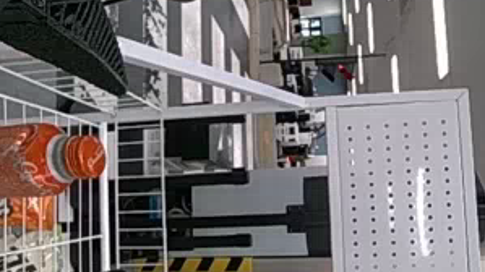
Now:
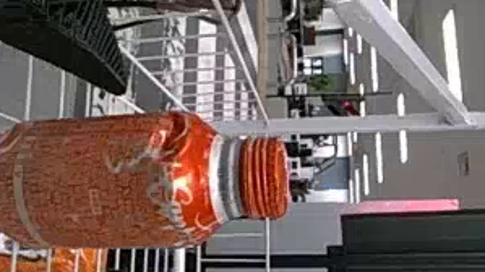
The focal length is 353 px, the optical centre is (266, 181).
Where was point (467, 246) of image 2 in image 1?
hidden
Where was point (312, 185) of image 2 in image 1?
[311, 150]
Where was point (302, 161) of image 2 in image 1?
[300, 126]
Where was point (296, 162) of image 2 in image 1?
[293, 128]
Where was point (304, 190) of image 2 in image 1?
[303, 155]
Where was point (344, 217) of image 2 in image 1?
[305, 180]
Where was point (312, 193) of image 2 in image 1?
[311, 158]
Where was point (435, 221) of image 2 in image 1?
hidden
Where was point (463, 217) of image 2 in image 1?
hidden
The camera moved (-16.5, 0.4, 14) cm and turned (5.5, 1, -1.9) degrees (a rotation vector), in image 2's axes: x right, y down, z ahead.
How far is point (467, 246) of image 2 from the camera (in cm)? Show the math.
In image 1: hidden, so can't triangulate
Estimated depth ≈ 121.6 cm
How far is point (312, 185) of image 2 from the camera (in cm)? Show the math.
In image 1: (311, 150)
Lens distortion: small
Without the rotation = (311, 150) rotated by (-5.5, -1, 1.9) degrees = (305, 185)
Disparity in x = 305 − 312 = -7 px, too small to triangulate
Estimated depth ≈ 793.8 cm
